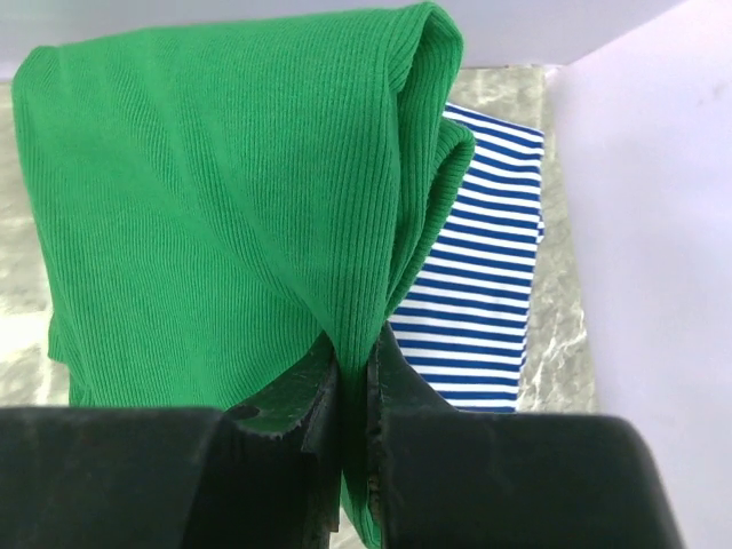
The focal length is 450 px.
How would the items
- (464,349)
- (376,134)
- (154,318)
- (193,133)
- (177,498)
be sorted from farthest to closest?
(464,349), (154,318), (193,133), (376,134), (177,498)

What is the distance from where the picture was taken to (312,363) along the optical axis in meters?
0.101

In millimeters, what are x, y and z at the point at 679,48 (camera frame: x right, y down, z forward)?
(202, -148, 294)

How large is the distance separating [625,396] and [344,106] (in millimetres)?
368

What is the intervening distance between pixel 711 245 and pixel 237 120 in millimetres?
315

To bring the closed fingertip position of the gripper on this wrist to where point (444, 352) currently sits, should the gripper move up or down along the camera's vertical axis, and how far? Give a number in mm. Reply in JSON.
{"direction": "down", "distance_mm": 33}

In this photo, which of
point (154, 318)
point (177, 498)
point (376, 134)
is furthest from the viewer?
point (154, 318)

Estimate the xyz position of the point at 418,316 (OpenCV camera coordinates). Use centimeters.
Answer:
(2.7, 2.7, 27.9)

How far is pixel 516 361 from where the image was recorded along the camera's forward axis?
31.6 centimetres

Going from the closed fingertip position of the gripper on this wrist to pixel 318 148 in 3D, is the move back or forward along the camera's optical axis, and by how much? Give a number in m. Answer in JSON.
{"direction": "back", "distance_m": 0.026}

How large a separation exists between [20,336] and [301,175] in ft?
0.583

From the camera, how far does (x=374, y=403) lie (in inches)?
3.16

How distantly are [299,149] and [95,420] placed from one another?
0.103 metres

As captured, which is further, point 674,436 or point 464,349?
point 674,436

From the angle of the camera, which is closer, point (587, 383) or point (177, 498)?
point (177, 498)

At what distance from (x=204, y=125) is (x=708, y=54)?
1.029 feet

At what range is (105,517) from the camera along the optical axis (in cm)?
2.9

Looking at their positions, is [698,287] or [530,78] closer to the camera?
[698,287]

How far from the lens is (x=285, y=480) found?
2.11 inches

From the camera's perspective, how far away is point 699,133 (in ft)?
0.962

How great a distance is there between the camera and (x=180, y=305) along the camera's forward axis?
6.29 inches

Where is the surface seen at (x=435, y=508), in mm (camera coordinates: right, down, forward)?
(4, 16, 29)

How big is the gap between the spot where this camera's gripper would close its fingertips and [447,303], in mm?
146

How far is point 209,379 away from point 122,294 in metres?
0.045

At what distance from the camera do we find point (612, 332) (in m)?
0.377

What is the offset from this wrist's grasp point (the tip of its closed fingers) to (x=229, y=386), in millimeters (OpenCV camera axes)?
(-46, 21, 8)

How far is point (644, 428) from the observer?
366mm
